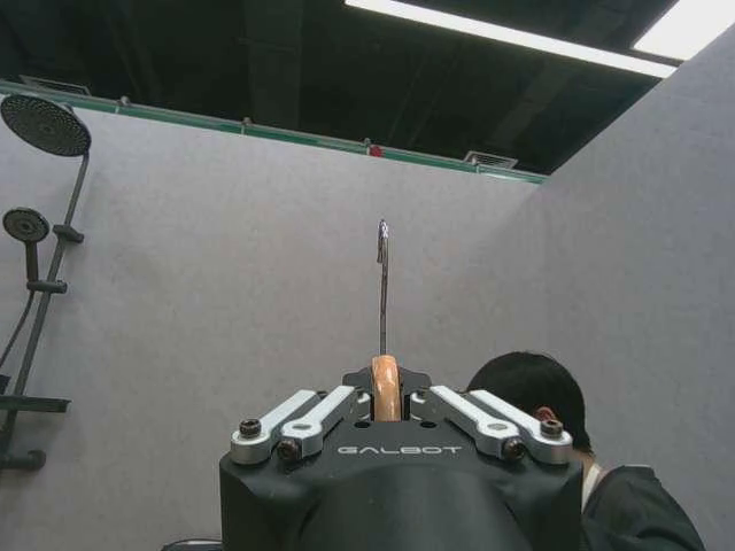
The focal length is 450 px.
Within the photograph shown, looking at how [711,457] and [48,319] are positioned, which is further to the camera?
[48,319]

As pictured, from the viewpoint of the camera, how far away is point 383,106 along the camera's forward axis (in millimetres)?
4242

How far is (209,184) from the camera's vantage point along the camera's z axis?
1706 millimetres

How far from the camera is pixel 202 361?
152.4cm

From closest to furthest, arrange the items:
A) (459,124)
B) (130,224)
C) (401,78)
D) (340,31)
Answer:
(130,224) → (340,31) → (401,78) → (459,124)

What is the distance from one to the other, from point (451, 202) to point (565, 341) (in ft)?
2.33

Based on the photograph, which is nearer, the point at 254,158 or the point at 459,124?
the point at 254,158

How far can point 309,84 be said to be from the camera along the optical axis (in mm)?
3975

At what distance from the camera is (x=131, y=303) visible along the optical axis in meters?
1.53

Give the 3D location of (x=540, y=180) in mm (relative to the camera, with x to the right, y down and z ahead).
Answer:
(1499, -825, 3821)

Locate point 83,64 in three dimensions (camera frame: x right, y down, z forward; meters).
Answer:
(-2.430, -1.840, 3.849)

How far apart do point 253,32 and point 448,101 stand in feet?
5.85

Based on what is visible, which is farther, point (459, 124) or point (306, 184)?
point (459, 124)

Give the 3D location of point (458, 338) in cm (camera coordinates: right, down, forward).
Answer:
(36.4, 23.3, 173.2)

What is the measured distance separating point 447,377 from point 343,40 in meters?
2.81

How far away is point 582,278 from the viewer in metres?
1.65

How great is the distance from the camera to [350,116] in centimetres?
440.2

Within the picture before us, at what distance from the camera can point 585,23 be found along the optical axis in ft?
9.01

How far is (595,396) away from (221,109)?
4.17 meters

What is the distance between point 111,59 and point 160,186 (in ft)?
9.78

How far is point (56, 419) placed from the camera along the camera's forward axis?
1.39 meters

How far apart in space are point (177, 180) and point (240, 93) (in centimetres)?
287.8

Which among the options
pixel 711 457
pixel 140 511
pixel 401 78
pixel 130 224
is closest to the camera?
pixel 711 457
